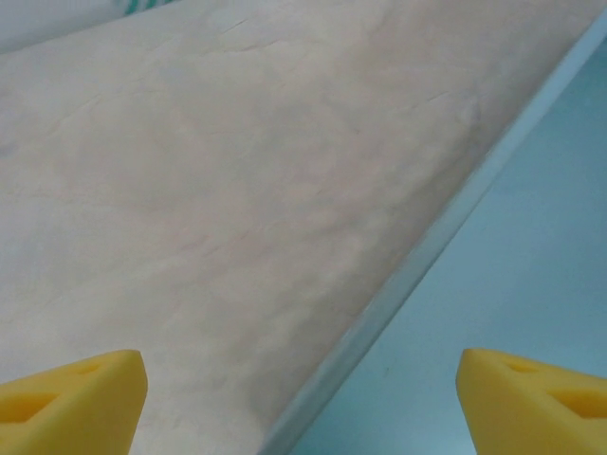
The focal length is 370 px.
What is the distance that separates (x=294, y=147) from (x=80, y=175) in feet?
0.36

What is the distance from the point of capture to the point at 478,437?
8.5 centimetres

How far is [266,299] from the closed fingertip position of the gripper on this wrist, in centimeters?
8.5

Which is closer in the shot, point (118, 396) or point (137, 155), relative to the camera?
point (118, 396)

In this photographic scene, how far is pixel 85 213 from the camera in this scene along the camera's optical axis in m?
0.18

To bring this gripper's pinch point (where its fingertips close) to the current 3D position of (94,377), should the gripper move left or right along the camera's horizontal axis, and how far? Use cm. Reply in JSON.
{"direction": "left", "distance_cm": 4.2}

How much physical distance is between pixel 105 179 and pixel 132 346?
8.4 centimetres

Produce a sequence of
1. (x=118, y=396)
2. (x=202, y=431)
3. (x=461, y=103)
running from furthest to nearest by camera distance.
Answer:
(x=461, y=103)
(x=202, y=431)
(x=118, y=396)

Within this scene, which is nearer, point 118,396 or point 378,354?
point 118,396

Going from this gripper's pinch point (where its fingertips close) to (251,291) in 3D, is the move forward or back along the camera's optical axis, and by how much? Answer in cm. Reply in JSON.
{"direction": "forward", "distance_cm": 8.5}

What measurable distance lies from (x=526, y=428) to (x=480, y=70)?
0.614 ft

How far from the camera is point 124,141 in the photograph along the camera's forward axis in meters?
0.19

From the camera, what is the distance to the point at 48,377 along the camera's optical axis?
0.245 ft

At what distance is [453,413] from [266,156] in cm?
15.0

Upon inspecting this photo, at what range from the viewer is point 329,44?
0.663 ft

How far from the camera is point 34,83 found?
199mm

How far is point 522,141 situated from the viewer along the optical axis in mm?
190

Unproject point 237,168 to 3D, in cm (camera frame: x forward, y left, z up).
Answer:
(18.9, 3.1, 3.1)

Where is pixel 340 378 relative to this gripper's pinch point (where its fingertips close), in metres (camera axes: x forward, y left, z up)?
(0.073, -0.018, -0.032)

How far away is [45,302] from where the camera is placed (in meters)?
0.18

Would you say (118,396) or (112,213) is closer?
(118,396)

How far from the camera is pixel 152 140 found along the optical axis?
0.19m

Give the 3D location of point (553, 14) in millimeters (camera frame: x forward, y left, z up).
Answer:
(204, -141, 119)

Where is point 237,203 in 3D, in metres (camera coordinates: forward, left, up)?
(0.186, 0.030, 0.013)

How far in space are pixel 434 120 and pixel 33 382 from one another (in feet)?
0.63

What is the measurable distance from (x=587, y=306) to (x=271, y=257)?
5.97 inches

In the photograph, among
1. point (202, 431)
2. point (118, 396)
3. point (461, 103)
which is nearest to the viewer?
point (118, 396)
